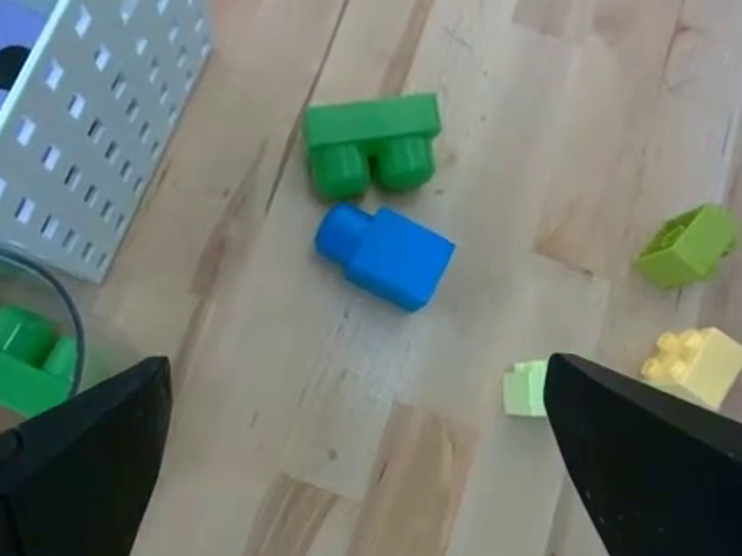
Tell me the width of the blue plastic building brick located at (391, 254) in the real world. Use millimeters. A rough figure will do. Reply in plain English.
Answer: To grasp the blue plastic building brick located at (391, 254), the gripper must open about 36mm.
is the green plastic building brick located at (368, 138) thinner than 100mm across
True or false?
Answer: True.
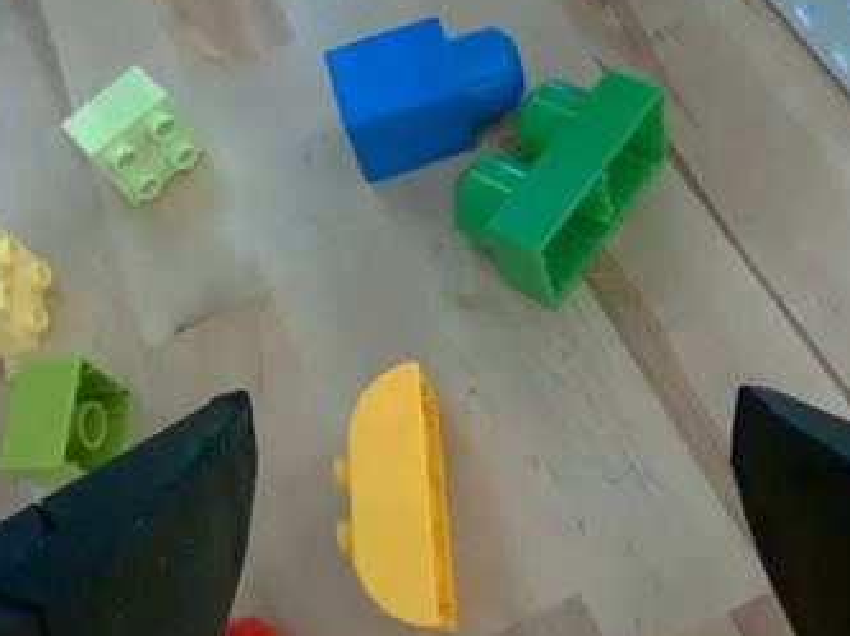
Tell me the width of the blue brick located at (425, 85) in the real world. Use millimeters. A rough figure will do. Reply in plain English.
Answer: To grasp the blue brick located at (425, 85), the gripper must open about 58mm.
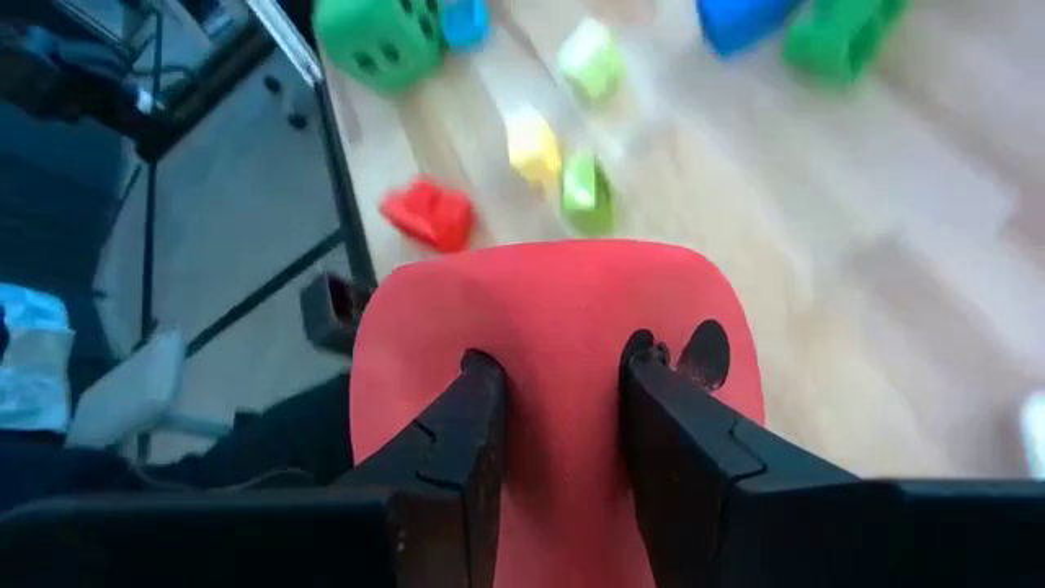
Tell me the width of the red die located at (426, 209) in the real world. Use millimeters. A rough figure will do. Reply in plain English.
Answer: To grasp the red die located at (426, 209), the gripper must open about 40mm.
